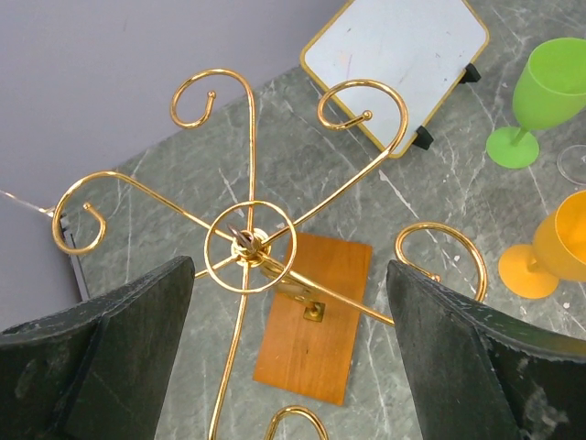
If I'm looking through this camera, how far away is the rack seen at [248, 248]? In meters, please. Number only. 0.201
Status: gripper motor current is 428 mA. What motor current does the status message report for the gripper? The reported gripper motor current is 428 mA.
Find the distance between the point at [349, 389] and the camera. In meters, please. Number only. 0.462
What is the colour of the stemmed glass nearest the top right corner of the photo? The glass is bright green.
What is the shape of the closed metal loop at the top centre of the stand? A circular ring.
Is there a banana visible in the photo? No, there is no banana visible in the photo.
